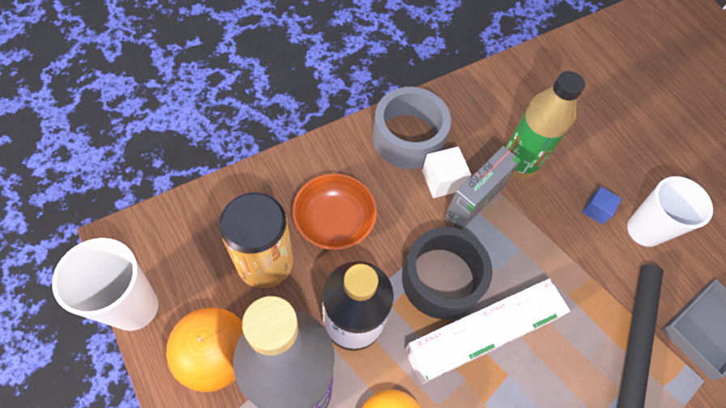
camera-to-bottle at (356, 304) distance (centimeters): 48.0
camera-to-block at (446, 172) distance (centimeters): 64.9
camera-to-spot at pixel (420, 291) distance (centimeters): 57.1
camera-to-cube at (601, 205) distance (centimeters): 65.6
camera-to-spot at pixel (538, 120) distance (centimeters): 59.8
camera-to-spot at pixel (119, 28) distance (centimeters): 162.0
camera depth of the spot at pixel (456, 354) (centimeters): 55.3
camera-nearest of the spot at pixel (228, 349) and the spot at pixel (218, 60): spot at pixel (228, 349)
